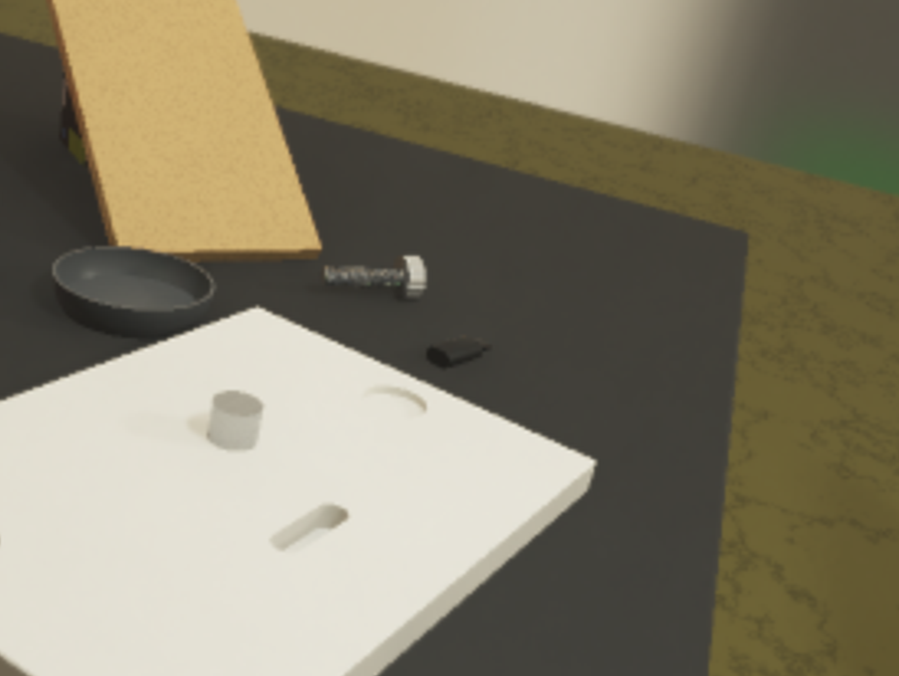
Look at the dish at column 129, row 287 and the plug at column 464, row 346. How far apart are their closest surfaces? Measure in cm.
About 8.3 cm

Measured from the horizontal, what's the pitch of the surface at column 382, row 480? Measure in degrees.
About 0°

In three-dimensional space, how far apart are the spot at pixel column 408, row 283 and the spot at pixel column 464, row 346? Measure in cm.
About 5.1 cm

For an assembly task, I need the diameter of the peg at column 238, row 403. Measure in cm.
About 1.5 cm

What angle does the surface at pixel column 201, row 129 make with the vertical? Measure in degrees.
About 57°

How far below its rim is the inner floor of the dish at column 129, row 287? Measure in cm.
About 1.1 cm

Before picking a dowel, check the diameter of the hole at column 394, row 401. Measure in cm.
About 2.2 cm

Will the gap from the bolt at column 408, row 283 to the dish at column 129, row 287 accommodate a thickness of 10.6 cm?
No

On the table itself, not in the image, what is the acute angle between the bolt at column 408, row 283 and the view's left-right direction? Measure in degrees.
About 26°

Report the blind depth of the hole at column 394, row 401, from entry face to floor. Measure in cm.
About 0.3 cm

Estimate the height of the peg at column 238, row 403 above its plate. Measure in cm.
About 1.2 cm

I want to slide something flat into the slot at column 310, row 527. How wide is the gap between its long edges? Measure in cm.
About 0.9 cm

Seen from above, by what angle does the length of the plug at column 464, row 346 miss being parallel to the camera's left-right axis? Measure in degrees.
About 51°

